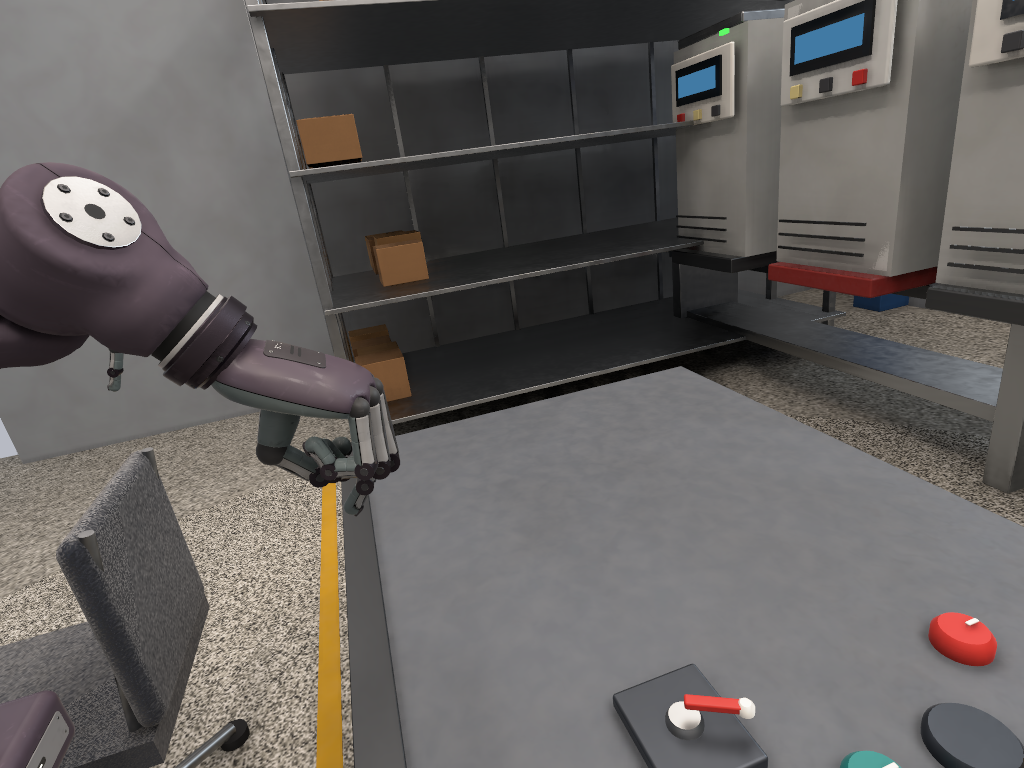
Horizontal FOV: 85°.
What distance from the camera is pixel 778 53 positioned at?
269.6cm

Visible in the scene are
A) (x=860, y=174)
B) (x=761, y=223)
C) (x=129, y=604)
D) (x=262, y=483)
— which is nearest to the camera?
(x=129, y=604)

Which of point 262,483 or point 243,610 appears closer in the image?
point 243,610

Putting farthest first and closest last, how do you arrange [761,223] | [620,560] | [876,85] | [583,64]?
[583,64] > [761,223] > [876,85] > [620,560]

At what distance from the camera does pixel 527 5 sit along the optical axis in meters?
2.788

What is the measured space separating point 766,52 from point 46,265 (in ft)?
10.441

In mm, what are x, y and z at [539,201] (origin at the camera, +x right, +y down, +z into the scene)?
(218, -1446, 4444)

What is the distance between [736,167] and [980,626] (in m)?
2.661

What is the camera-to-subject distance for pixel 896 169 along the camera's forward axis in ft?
6.858

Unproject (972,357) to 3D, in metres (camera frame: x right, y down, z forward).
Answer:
(2.859, -0.165, 3.483)

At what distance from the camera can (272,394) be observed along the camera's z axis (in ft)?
1.165

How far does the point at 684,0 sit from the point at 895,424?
254.3 cm

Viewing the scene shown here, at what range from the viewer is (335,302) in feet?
9.699

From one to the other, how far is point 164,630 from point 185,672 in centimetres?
17.0

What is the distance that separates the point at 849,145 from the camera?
7.390 feet

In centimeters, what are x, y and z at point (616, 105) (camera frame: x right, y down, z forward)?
(82.0, -218.5, 440.0)

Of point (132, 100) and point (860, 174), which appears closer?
point (860, 174)

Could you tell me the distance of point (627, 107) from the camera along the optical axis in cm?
443.0

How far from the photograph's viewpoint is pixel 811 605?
821 millimetres

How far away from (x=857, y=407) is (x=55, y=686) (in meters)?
3.463

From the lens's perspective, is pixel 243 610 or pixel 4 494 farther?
pixel 4 494

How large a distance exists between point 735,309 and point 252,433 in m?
3.516

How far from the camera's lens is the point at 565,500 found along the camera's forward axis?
1165 millimetres
